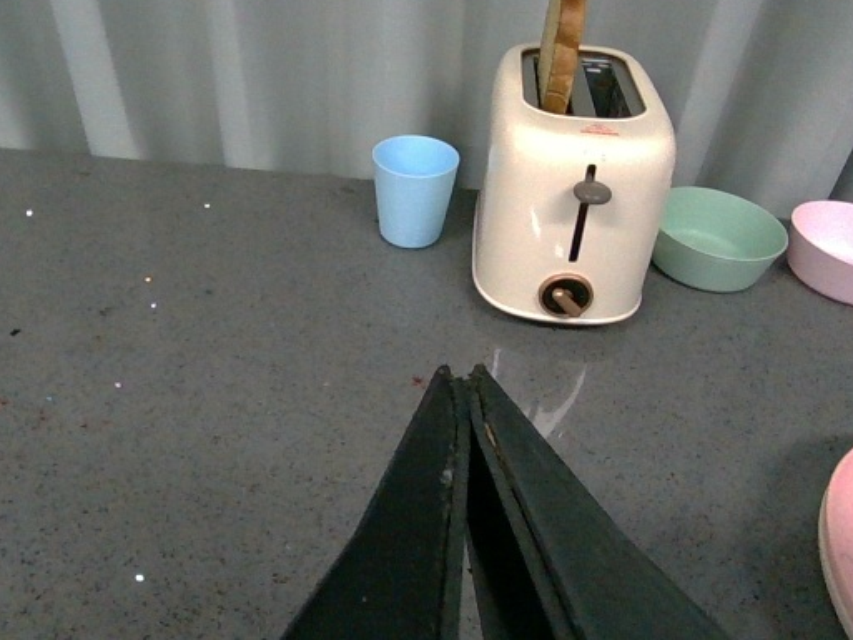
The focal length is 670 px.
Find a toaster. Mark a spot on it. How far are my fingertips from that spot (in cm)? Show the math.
Where the fingertips would meet: at (449, 390), depth ~ 10.2 cm
Toaster: at (571, 200), depth ~ 45.2 cm
Ahead = object depth - fingertip depth = 45.2 - 10.2 = 35.0 cm
Right of the fingertips ~ 11.3 cm
Down from the fingertips ~ -5.6 cm
Distance = sqrt(ahead**2 + right**2 + down**2) = sqrt(35.0**2 + 11.3**2 + (-5.6)**2) = 37.2 cm
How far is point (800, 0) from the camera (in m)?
0.576
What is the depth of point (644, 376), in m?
0.489
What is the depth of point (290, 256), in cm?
59.6
